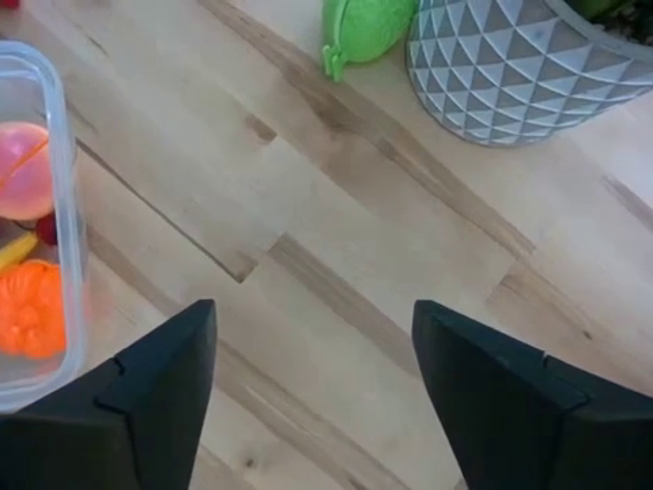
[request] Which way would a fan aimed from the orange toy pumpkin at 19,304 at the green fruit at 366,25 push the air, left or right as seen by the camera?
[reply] Right
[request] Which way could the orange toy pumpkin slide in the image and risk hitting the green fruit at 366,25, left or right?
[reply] Right
